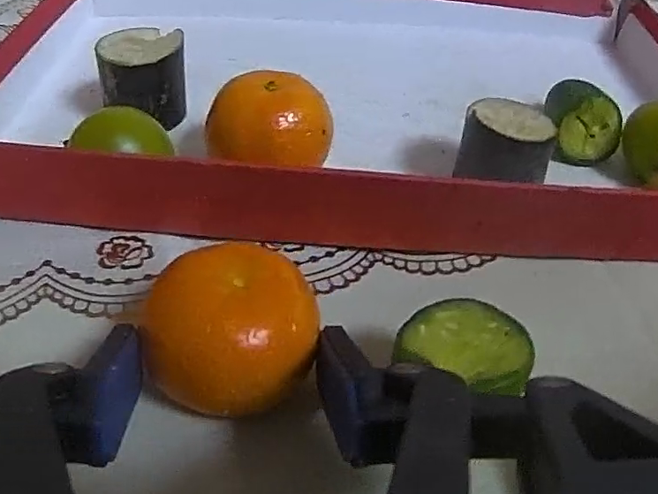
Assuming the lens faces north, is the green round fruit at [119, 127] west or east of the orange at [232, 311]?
west
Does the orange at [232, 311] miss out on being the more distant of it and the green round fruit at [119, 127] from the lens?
yes
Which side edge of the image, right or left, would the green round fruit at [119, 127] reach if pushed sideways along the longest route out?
right
